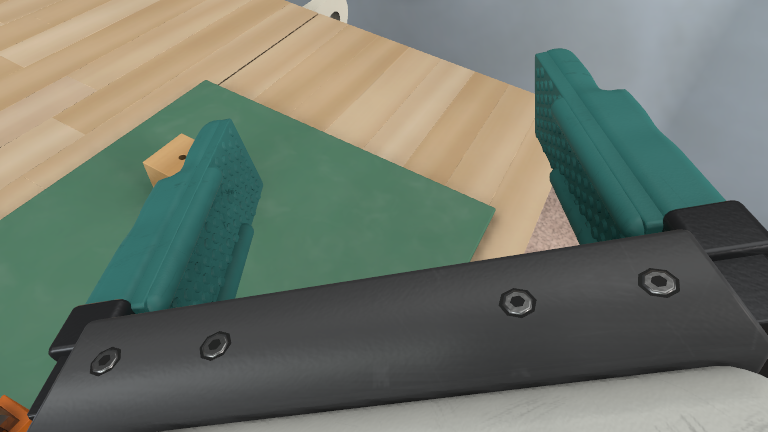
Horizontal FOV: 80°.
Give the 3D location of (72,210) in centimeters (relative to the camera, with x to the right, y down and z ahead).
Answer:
(-24.7, -0.4, 36.5)

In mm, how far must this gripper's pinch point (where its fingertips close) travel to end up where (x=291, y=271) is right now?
223

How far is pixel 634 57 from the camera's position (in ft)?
4.379

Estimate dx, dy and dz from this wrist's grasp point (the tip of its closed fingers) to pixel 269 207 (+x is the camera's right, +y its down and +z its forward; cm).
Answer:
(-9.6, 2.3, 23.6)

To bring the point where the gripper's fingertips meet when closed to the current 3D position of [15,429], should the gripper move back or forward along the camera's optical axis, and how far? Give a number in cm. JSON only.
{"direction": "forward", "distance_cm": 2.3}

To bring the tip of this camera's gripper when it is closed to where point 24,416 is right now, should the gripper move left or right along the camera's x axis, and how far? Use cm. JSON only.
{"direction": "left", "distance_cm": 13.9}

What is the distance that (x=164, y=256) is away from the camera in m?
0.102

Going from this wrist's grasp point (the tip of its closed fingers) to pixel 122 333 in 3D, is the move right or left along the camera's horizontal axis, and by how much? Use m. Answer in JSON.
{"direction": "left", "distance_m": 0.042}

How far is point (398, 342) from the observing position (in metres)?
0.061

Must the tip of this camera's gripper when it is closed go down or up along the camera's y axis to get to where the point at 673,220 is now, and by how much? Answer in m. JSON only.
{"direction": "down", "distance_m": 0.030}

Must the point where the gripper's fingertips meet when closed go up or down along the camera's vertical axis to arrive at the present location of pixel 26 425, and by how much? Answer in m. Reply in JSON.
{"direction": "down", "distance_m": 0.110}

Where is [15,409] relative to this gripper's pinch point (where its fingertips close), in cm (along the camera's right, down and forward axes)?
(-14.3, 10.5, 2.8)

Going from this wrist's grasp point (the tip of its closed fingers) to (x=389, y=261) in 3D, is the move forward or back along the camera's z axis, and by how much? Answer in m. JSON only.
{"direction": "forward", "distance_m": 0.213}

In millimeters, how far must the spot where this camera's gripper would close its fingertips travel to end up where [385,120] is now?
343

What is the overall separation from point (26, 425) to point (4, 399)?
0.049 ft

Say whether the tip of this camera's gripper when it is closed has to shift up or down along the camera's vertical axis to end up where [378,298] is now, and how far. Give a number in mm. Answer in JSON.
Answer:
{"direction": "down", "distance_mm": 42}

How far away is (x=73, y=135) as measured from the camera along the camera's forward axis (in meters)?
0.430

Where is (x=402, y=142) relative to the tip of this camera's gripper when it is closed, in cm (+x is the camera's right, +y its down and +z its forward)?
(1.8, -4.5, 31.6)
